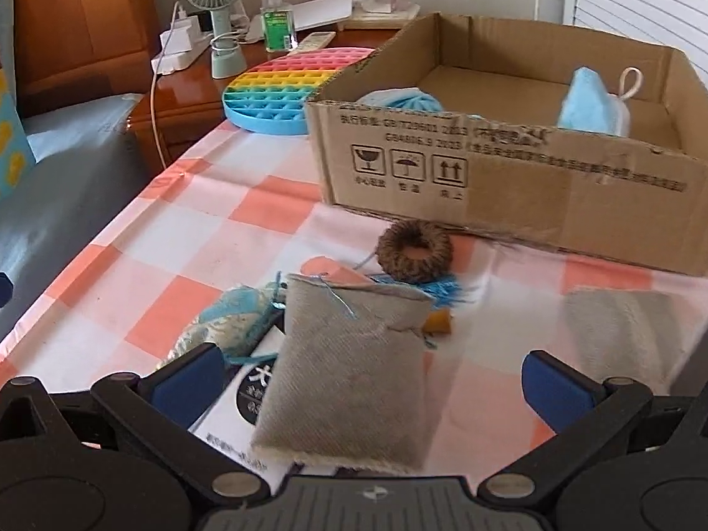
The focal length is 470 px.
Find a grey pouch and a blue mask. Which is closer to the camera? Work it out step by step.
Grey pouch: pixel (343, 376), depth ~ 17.7 cm
Blue mask: pixel (589, 105), depth ~ 29.0 cm
Depths: 17.7 < 29.0
Answer: grey pouch
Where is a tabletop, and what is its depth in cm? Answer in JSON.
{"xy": [265, 214], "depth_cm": 31.6}
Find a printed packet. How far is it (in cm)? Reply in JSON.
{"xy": [247, 395], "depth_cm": 18.7}
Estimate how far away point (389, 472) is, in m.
0.16
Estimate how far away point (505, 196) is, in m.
0.25
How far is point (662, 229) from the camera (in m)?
0.22
